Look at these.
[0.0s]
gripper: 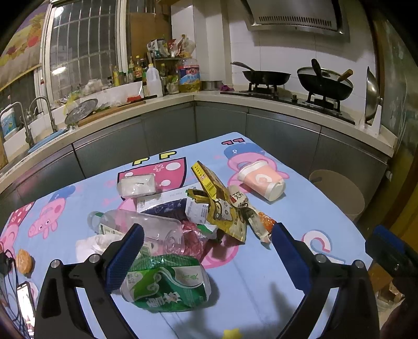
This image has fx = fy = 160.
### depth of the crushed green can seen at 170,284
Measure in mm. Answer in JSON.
{"result_mm": 153}

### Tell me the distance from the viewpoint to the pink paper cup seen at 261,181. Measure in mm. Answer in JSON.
{"result_mm": 310}

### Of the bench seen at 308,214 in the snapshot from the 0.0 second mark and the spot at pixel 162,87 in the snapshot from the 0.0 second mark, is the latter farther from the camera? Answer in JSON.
{"result": true}

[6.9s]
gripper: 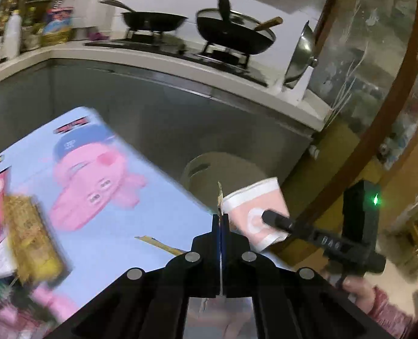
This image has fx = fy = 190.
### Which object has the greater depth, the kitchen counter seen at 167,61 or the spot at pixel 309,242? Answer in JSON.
{"result": "kitchen counter seen at 167,61"}

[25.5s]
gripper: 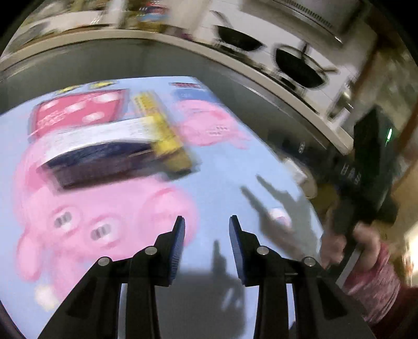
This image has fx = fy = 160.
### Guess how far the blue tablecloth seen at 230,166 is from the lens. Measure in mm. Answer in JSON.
{"result_mm": 262}

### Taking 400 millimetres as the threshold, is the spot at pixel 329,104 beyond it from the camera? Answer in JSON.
{"result": true}

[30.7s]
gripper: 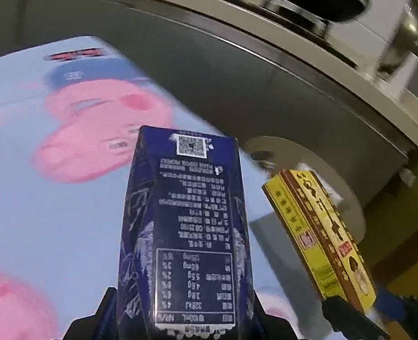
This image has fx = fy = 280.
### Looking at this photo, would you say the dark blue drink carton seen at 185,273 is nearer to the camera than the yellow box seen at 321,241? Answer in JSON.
{"result": true}

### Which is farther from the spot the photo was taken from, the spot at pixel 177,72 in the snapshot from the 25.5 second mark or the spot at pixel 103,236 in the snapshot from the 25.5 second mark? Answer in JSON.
{"result": "spot at pixel 177,72 in the snapshot from the 25.5 second mark"}

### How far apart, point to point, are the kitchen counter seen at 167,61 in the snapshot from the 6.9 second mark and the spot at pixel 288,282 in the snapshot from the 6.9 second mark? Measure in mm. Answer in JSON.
{"result_mm": 578}

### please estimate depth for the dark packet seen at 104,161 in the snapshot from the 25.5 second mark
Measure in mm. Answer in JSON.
{"result_mm": 137}

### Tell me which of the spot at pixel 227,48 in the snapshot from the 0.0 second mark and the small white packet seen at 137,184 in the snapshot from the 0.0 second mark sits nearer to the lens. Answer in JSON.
{"result": "small white packet seen at 137,184 in the snapshot from the 0.0 second mark"}

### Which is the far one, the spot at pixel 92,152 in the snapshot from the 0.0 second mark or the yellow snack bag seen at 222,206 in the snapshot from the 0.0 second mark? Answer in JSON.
{"result": "spot at pixel 92,152 in the snapshot from the 0.0 second mark"}

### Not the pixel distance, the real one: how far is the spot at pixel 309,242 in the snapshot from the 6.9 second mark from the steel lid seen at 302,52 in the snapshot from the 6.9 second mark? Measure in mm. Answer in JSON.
{"result_mm": 590}

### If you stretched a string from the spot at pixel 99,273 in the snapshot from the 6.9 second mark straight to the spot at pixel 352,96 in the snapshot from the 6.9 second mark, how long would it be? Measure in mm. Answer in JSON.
{"result_mm": 733}

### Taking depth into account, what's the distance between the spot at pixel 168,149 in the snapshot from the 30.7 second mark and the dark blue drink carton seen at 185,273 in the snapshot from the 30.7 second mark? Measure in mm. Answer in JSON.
{"result_mm": 56}

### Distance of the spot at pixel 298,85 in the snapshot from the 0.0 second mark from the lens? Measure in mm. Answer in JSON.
{"result_mm": 869}

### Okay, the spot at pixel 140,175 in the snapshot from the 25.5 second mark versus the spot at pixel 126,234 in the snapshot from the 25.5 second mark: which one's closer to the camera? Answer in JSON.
{"result": "spot at pixel 126,234 in the snapshot from the 25.5 second mark"}

